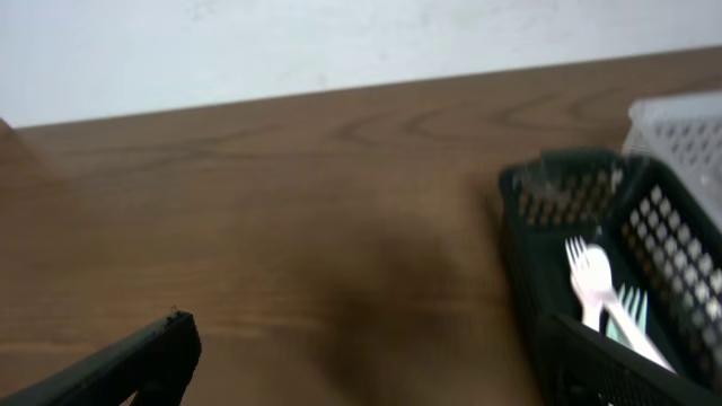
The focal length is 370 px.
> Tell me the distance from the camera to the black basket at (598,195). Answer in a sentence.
The estimated depth of the black basket at (598,195) from the camera is 12.2 inches.
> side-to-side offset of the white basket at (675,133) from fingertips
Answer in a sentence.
To be in line with the white basket at (675,133), the fingertips should slide 11.3 inches right.
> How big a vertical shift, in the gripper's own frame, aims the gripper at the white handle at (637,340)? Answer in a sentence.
From the hand camera's perspective, the white handle at (637,340) is offset from the gripper centerline by 5.4 inches down.
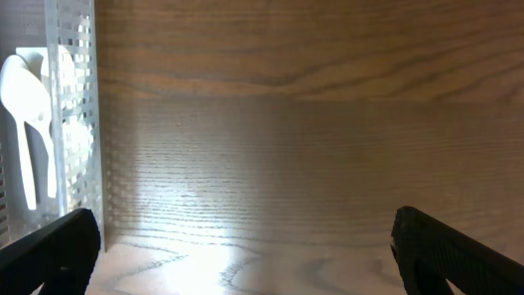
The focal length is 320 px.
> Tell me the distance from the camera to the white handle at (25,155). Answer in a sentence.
The estimated depth of the white handle at (25,155) from the camera is 13.6 inches.
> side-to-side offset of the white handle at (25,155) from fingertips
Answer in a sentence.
To be in line with the white handle at (25,155), the fingertips should slide 9.2 inches left.
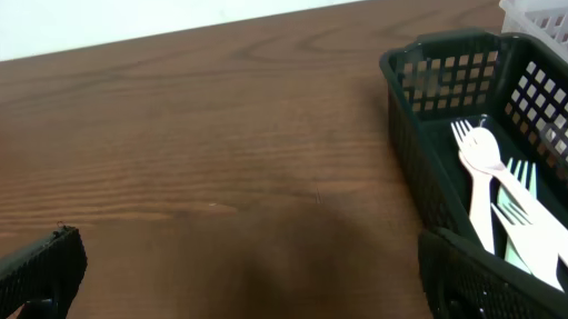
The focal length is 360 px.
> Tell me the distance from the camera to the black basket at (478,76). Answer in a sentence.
The estimated depth of the black basket at (478,76) from the camera is 12.8 inches.
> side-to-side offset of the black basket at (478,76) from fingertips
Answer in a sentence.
To be in line with the black basket at (478,76), the fingertips should slide 8.2 inches right.
